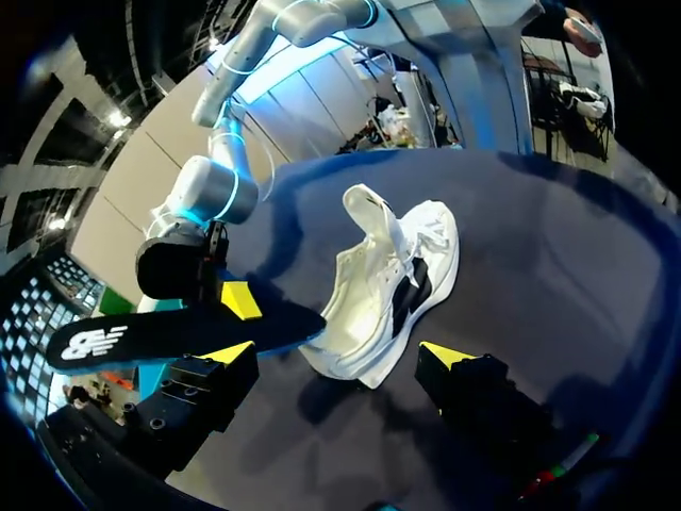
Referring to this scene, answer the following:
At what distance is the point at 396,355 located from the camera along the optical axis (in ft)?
0.842

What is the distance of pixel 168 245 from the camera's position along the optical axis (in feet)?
0.628

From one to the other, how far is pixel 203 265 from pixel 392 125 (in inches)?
96.91

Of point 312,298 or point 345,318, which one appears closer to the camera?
point 345,318

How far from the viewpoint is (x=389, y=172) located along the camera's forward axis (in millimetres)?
509

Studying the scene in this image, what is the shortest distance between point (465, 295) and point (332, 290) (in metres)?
0.223

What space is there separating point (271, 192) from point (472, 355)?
0.879 m

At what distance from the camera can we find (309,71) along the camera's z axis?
1.838m

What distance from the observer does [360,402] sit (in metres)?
0.254

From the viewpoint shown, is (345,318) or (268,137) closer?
(345,318)

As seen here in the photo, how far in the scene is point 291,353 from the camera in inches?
14.18

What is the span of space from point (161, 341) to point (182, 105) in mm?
2277

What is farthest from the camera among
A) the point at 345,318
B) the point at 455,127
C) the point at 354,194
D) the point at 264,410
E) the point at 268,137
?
the point at 268,137

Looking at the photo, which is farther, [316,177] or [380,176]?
[316,177]

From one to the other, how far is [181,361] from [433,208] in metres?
0.325

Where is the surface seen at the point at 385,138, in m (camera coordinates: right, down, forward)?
(0.518, -1.339, 2.177)

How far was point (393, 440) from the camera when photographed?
202 mm

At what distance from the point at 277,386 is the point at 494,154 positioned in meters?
0.629

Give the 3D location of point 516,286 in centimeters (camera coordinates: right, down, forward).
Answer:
(23.3, 3.4, 22.5)

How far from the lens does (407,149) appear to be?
21.00 inches

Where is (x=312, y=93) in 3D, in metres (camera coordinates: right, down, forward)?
(-0.292, -1.870, 1.990)

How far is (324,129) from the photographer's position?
227.9 centimetres

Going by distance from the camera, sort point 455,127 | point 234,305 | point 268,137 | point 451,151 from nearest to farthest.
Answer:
point 234,305 → point 451,151 → point 455,127 → point 268,137
